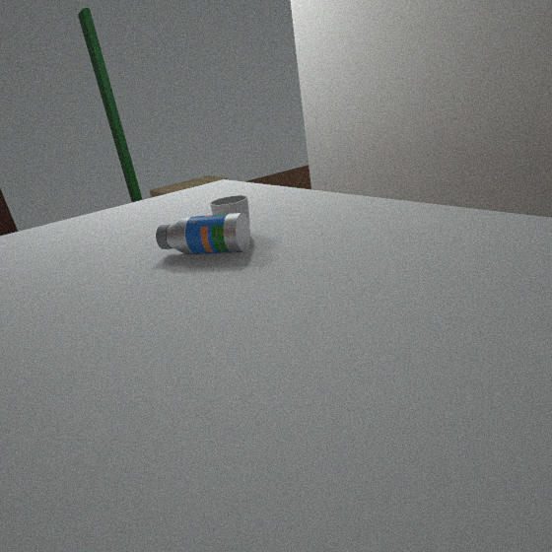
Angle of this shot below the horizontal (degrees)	23
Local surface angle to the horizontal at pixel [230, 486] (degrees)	0
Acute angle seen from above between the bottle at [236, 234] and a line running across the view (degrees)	16
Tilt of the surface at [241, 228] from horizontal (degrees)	90
